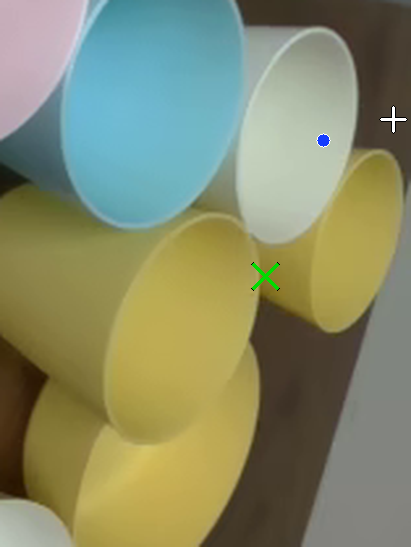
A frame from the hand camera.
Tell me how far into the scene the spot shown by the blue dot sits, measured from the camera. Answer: 32.5 centimeters
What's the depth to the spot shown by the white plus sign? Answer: 55.1 centimeters
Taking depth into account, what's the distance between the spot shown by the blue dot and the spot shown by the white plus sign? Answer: 24.3 centimeters
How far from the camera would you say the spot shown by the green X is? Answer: 35.0 centimeters
